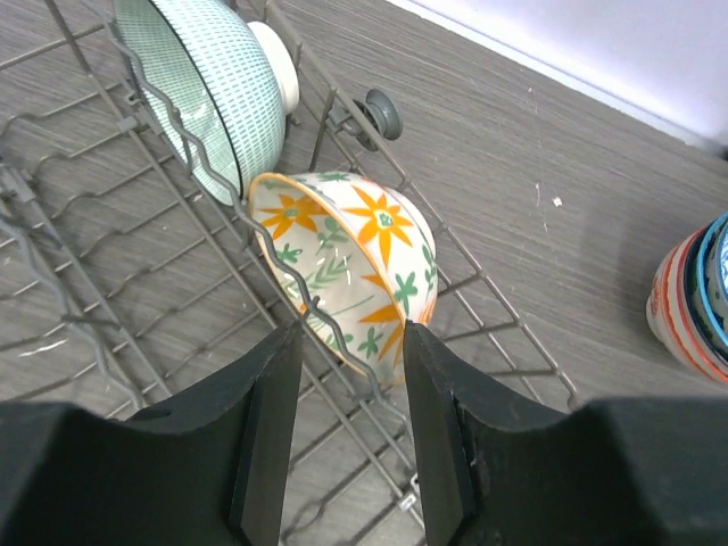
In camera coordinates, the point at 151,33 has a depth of 0.220 metres.
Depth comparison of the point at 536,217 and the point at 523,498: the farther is the point at 536,217.
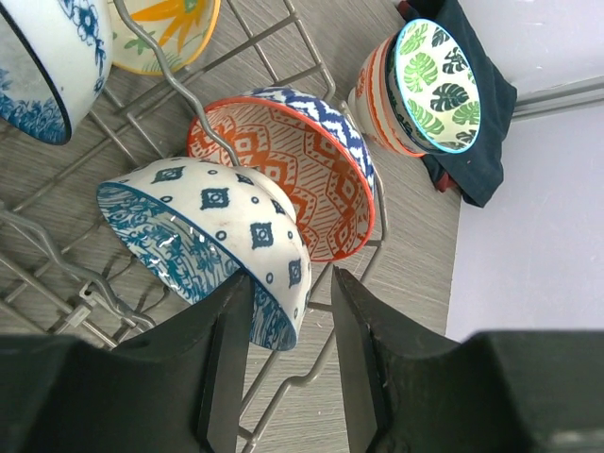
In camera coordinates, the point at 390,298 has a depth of 0.428 metres.
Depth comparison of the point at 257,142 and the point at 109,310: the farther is the point at 257,142.
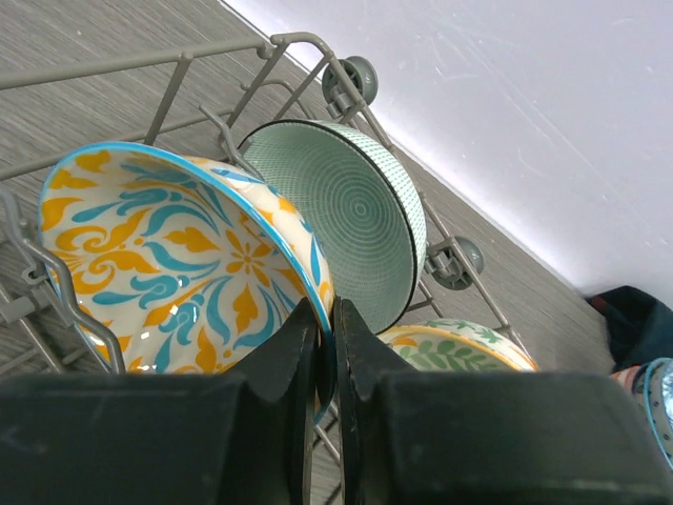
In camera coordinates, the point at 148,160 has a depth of 0.126 metres.
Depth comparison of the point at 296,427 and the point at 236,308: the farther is the point at 236,308.
